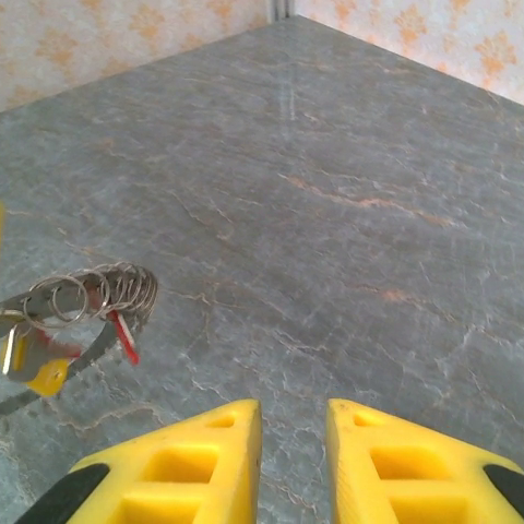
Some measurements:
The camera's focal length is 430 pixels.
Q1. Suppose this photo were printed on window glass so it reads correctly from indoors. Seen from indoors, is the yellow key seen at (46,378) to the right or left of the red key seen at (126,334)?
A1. Left.

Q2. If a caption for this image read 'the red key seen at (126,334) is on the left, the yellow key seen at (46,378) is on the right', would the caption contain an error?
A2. Yes.

